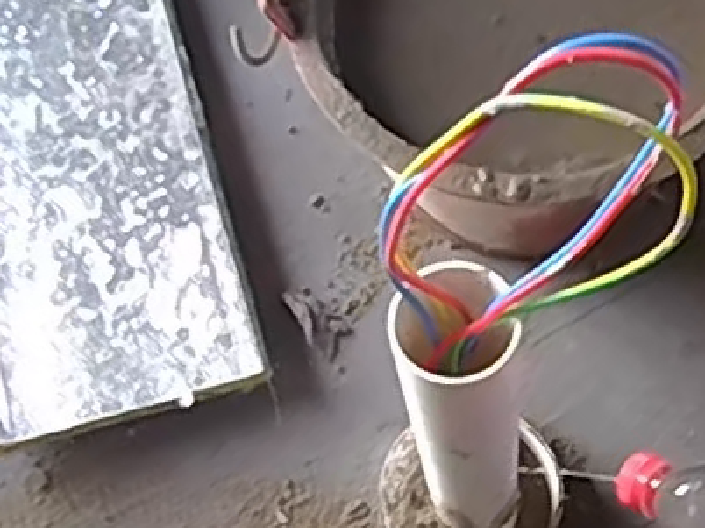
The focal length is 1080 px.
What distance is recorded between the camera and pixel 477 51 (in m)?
0.69

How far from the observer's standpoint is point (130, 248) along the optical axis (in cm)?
75.5

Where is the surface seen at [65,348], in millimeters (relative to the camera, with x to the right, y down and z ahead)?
(-186, 56, 722)

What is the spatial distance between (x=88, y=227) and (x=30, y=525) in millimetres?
204

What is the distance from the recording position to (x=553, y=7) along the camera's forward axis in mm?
691

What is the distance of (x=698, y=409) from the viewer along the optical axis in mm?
702

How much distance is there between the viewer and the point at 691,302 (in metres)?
0.72

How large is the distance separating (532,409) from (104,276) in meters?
0.30

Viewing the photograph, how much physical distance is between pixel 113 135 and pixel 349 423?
27.1 cm

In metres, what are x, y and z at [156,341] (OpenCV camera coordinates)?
(-0.127, 0.052, 0.722)

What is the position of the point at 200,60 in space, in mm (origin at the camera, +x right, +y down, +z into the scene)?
(-112, -152, 847)

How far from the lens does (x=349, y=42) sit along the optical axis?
689 mm

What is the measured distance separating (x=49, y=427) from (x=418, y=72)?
322 millimetres

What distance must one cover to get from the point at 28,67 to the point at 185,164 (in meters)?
0.14

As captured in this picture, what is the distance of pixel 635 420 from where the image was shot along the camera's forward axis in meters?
0.70

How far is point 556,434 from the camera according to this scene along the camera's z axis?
699 millimetres

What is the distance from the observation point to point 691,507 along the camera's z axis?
558mm

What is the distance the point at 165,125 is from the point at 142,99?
3.1 cm
